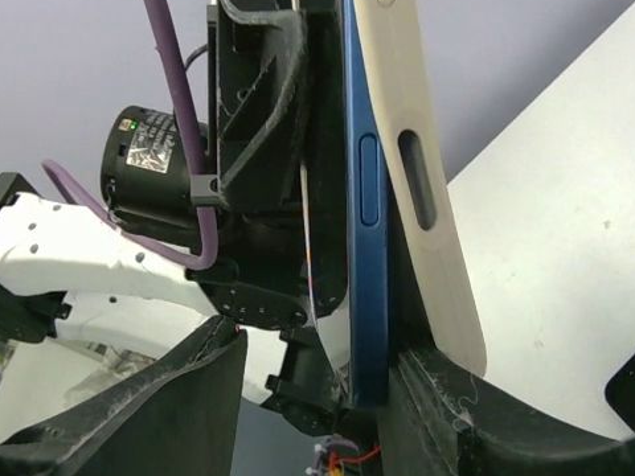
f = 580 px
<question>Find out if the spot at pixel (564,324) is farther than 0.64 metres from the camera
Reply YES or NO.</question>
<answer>NO.</answer>
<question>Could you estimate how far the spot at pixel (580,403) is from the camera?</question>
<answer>0.433 metres.</answer>
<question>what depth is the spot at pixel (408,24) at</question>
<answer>0.105 metres.</answer>
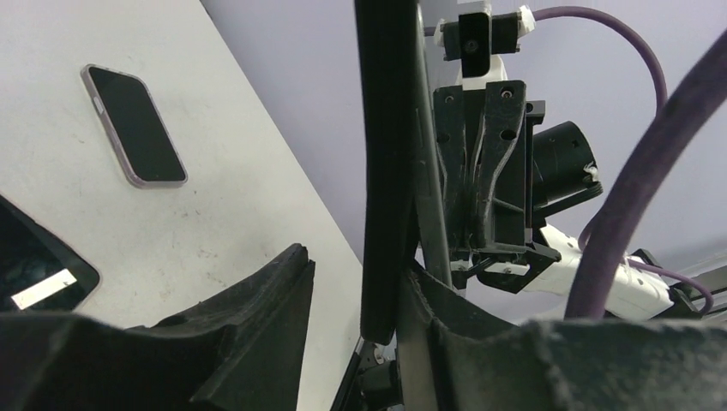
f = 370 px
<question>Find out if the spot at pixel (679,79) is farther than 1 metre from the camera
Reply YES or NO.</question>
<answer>NO.</answer>
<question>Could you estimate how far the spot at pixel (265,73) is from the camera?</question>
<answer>0.773 metres.</answer>
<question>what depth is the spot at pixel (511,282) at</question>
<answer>0.337 metres.</answer>
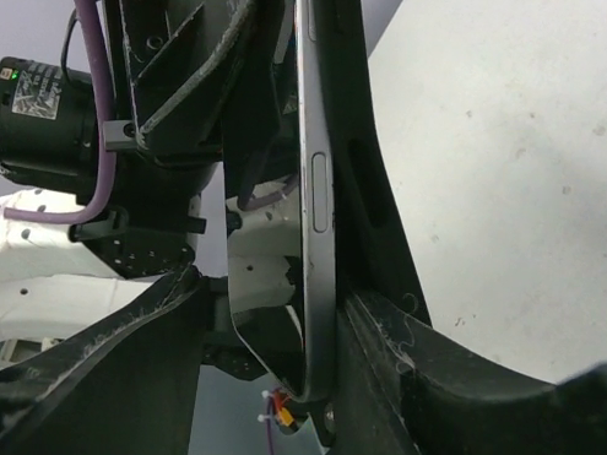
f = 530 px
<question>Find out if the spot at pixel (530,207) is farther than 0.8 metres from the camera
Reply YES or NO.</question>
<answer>NO.</answer>
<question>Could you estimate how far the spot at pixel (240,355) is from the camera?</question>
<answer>0.495 metres.</answer>
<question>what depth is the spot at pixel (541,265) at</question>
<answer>0.390 metres.</answer>
